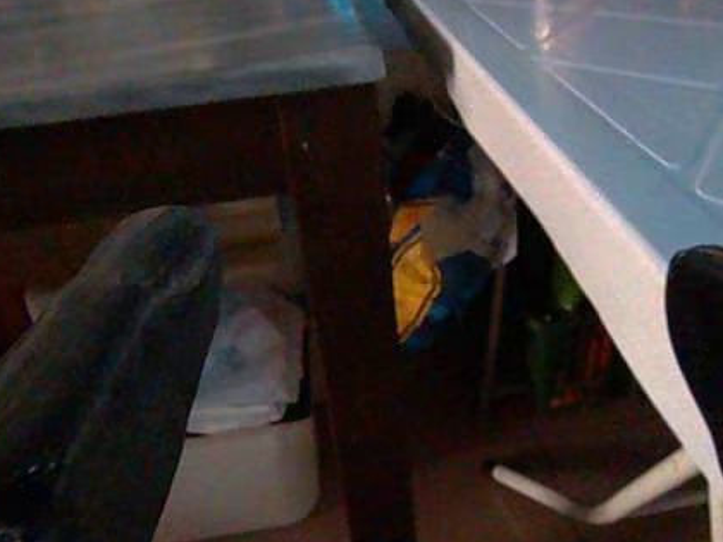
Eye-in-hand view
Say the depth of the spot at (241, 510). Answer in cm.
~94.2cm

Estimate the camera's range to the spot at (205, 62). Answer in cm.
~39.3cm

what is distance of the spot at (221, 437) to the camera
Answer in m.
~0.843m

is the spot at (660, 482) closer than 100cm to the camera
yes

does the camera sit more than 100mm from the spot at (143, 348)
no

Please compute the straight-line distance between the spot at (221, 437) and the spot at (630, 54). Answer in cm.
~65.9cm

